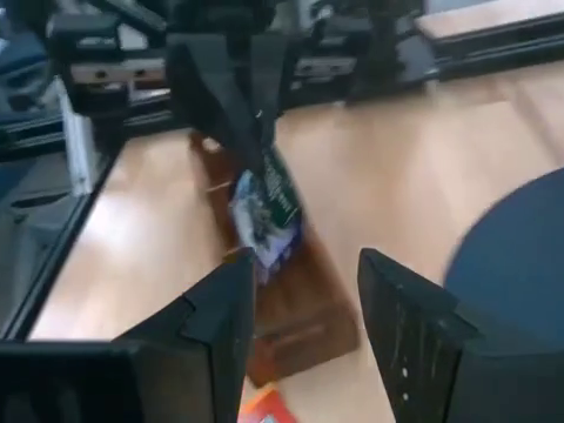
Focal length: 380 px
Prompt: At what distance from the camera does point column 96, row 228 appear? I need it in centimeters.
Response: approximately 41.3 cm

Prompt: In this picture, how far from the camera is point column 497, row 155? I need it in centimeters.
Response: approximately 35.8 cm

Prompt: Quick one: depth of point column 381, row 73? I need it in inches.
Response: approximately 17.7 in

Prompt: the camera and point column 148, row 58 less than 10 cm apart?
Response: no

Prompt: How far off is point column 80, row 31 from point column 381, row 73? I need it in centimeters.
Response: approximately 35.0 cm

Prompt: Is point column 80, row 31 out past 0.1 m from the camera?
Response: yes

